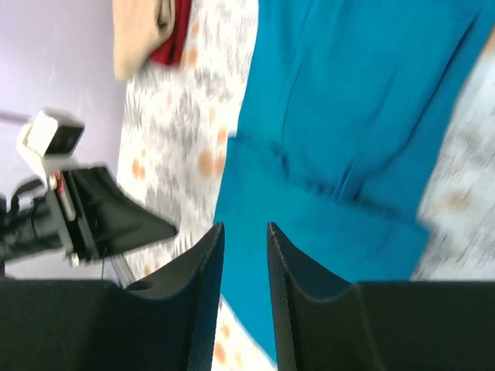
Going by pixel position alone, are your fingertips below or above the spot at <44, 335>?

above

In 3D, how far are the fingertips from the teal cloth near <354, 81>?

0.153 m

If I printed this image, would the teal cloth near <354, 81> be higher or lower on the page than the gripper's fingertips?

higher

